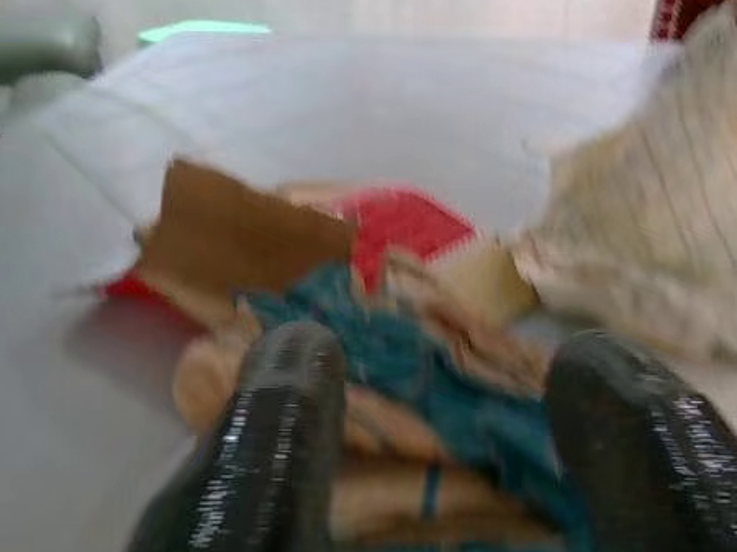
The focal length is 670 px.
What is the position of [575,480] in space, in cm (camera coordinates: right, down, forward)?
(2.9, 2.9, 9.1)

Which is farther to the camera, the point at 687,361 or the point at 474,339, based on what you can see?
the point at 687,361

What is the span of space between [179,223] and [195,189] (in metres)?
0.02

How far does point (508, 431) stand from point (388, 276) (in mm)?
69

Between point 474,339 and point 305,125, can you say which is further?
point 305,125

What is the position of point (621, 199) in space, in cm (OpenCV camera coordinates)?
(9.4, -2.9, 24.5)

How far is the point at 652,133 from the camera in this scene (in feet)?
0.78

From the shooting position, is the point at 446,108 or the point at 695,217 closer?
the point at 695,217

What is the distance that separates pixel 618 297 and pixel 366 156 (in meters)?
0.23

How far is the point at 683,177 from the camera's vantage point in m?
0.23

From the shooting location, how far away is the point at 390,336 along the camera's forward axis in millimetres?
187

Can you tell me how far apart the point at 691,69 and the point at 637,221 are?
0.06m

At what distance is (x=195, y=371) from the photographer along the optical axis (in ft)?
0.62

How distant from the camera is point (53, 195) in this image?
37.1cm

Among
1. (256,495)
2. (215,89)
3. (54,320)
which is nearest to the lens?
(256,495)

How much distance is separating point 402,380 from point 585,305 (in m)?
0.10

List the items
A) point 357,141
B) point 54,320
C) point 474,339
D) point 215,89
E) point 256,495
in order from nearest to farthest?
point 256,495, point 474,339, point 54,320, point 357,141, point 215,89

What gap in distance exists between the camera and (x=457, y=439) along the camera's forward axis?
16.0cm

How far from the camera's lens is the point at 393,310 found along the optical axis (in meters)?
0.20

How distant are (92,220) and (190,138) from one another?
134 millimetres

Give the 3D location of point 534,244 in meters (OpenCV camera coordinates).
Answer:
(0.066, -0.012, 0.260)

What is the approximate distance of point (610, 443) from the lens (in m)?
0.08

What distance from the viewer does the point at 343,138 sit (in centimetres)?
45.9
